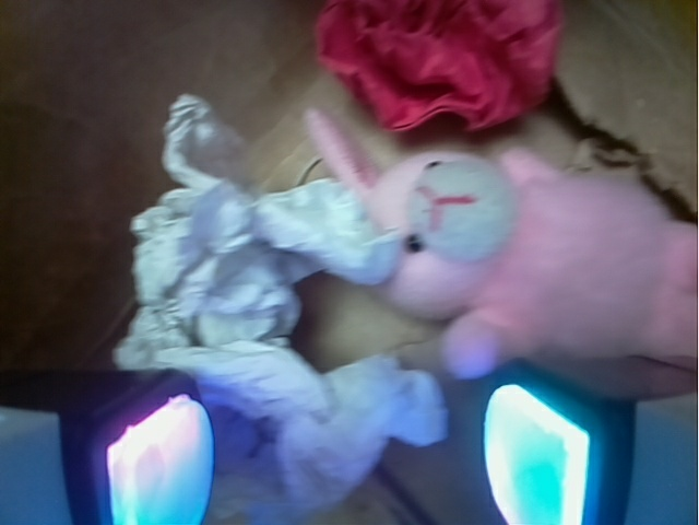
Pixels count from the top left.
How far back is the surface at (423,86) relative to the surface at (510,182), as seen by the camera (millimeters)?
21

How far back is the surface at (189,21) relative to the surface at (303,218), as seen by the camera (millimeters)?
31

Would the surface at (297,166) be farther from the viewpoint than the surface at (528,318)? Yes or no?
Yes

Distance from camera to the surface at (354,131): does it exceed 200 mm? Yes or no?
No

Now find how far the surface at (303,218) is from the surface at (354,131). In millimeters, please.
58

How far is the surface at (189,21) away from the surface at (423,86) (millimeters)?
64

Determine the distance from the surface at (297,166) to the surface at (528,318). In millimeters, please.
76

